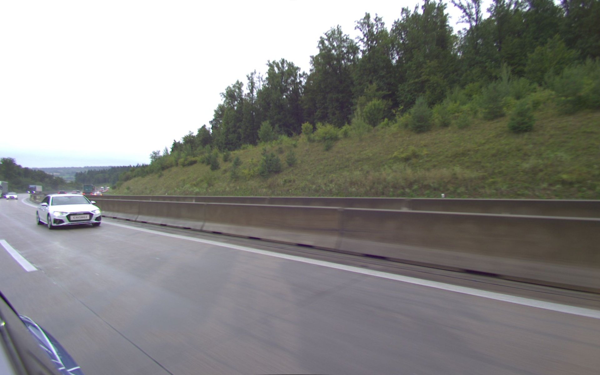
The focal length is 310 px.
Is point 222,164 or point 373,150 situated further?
point 222,164

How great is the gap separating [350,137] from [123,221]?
3726 centimetres

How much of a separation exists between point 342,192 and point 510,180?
15655 millimetres

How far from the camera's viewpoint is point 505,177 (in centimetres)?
2574

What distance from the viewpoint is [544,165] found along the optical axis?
2471 cm

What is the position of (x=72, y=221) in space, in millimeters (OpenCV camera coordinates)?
(-10809, 1643, 15116)

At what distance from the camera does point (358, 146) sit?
43.8 metres

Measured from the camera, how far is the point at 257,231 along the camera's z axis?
30.8 ft

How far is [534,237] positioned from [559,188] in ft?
77.3

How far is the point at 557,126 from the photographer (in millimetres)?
28604

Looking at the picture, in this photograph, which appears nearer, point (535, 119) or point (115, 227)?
point (115, 227)

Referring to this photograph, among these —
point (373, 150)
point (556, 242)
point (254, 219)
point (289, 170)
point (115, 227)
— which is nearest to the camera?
point (556, 242)

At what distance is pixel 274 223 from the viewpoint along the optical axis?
8.93 metres

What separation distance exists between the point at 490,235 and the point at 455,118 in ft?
128

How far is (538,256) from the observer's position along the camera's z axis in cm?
489

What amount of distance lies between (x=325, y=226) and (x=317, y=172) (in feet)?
113

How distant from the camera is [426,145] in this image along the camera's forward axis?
1400 inches

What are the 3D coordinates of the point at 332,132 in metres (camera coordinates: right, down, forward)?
(5.84, -8.28, 49.74)

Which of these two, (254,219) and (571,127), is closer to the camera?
(254,219)

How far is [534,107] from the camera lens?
32540 millimetres

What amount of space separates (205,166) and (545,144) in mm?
64970

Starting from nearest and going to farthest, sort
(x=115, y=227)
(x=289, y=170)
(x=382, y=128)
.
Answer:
(x=115, y=227) < (x=289, y=170) < (x=382, y=128)

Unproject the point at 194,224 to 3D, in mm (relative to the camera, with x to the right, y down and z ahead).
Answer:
(-3821, 1410, 11850)
